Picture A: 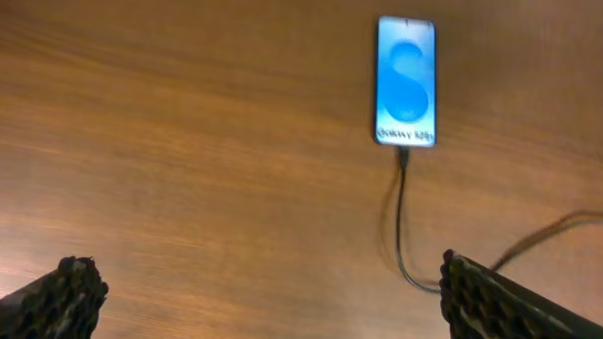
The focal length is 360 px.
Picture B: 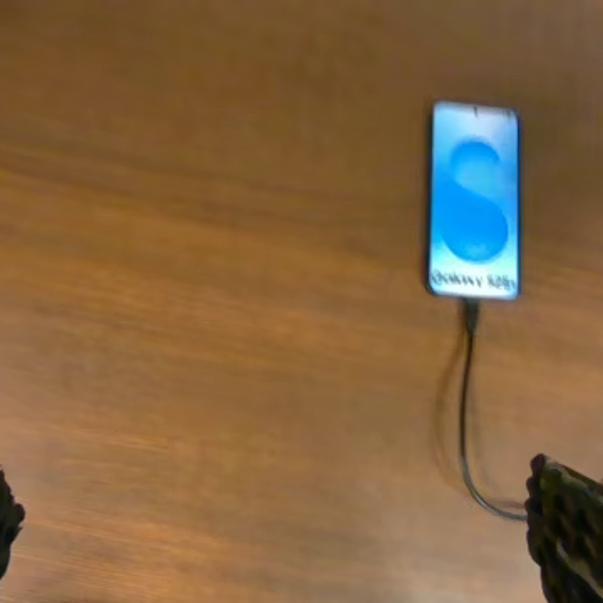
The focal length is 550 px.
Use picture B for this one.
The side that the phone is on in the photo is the right.
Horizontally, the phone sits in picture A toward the right.
